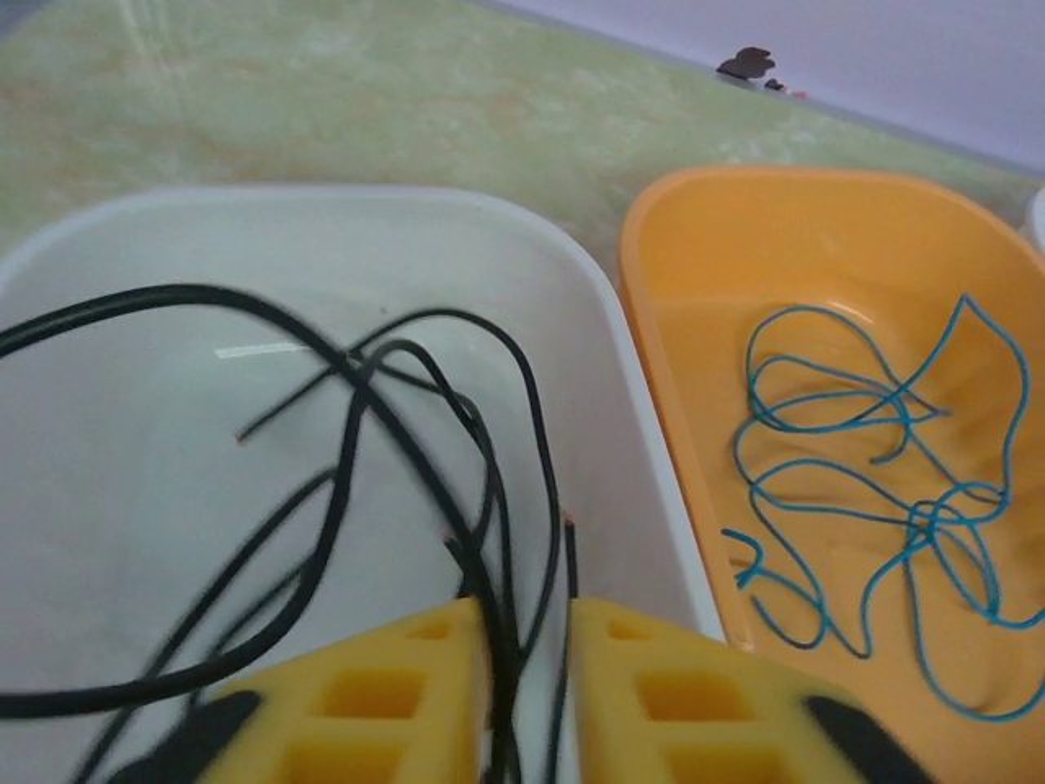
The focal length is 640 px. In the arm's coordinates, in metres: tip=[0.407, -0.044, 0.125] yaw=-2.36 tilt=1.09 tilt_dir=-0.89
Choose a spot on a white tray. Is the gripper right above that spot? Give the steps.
White tray: pixel (133, 490)
Going straight down, the gripper lands at: (459, 689)
Gap right in the image: about -0.102 m
Gap up in the image: about 0.049 m
Image right, in the arm's axes = (cos(yaw), sin(yaw)) = (cos(-2.36), sin(-2.36)) = (-0.710, -0.704)
Image up, in the arm's axes = (-sin(yaw), cos(yaw)) = (0.704, -0.710)
Move = gap right * image right + gap up * image up = -0.102 * (-0.710, -0.704) + 0.049 * (0.704, -0.710) = (0.107, 0.037) m
Goal = tip + move = (0.407, -0.044) + (0.107, 0.037) = (0.514, -0.007) m
Length of the move = sqrt(0.107^2 + 0.037^2) = 0.113 m
Lined up (within 0.02 m)? 0.113 >= 0.02, so no
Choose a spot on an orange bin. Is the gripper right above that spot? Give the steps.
Orange bin: pixel (724, 245)
Going straight down, the gripper lands at: (459, 689)
Gap right in the image: about 0.087 m
Gap up in the image: about 0.154 m
Image right, in the arm's axes = (cos(yaw), sin(yaw)) = (cos(-2.36), sin(-2.36)) = (-0.710, -0.704)
Image up, in the arm's axes = (-sin(yaw), cos(yaw)) = (0.704, -0.710)
Move = gap right * image right + gap up * image up = 0.087 * (-0.710, -0.704) + 0.154 * (0.704, -0.710) = (0.047, -0.171) m
Goal = tip + move = (0.407, -0.044) + (0.047, -0.171) = (0.454, -0.215) m
Length of the move = sqrt(0.047^2 + (-0.171)^2) = 0.177 m
Lined up (within 0.02 m)? 0.177 >= 0.02, so no
